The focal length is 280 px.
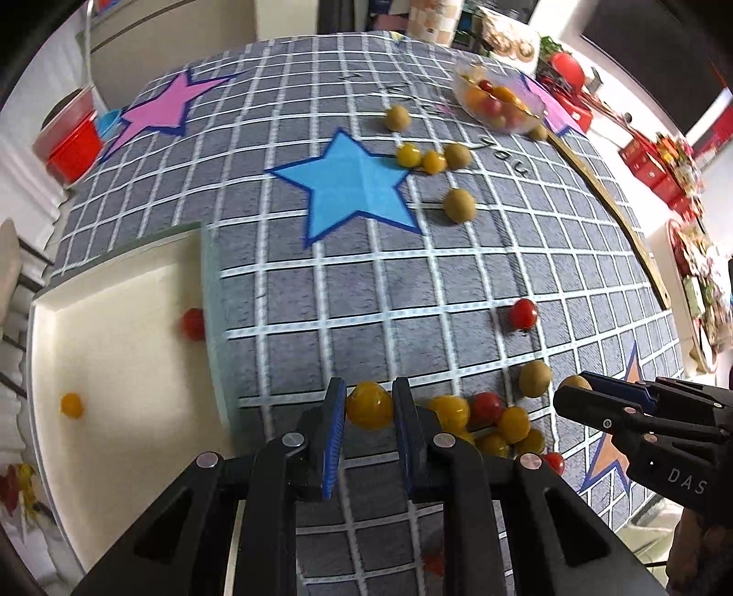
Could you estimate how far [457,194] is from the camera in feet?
0.624

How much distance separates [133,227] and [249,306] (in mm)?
151

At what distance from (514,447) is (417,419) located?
11.6cm

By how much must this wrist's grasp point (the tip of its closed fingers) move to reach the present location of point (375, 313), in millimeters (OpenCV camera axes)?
(4, -34, 48)

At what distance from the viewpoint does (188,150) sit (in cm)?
20.7

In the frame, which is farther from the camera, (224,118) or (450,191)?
(224,118)

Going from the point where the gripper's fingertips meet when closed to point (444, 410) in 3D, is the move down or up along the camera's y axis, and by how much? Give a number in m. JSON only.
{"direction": "down", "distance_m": 0.019}

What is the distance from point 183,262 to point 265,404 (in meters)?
0.119

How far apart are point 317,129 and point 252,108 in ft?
0.311

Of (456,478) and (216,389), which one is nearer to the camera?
(456,478)

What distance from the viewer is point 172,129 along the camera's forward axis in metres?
0.217

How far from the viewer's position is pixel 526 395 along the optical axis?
164mm

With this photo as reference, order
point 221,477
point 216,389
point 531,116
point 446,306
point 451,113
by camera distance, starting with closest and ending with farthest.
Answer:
1. point 221,477
2. point 216,389
3. point 446,306
4. point 531,116
5. point 451,113

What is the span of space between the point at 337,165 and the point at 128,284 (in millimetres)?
198

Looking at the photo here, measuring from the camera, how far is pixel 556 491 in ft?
0.167

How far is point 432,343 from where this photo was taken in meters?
0.177

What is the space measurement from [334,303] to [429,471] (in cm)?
12.5

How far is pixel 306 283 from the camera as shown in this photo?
0.589 feet

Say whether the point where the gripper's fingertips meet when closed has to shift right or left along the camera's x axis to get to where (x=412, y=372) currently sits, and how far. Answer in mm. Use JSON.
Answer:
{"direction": "right", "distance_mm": 27}

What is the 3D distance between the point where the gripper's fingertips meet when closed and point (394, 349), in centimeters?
4.7

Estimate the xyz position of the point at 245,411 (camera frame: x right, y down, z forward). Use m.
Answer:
(-0.074, 0.059, 0.150)

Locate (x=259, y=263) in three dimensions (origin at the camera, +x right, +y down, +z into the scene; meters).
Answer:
(-0.075, -0.034, 0.179)

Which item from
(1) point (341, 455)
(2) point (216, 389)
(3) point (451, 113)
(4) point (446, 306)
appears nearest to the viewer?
(2) point (216, 389)

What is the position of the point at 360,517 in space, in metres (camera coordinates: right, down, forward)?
(-0.006, 0.124, 0.139)

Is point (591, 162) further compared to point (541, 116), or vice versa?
point (591, 162)

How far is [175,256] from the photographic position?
16.4cm

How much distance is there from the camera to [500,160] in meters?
0.244
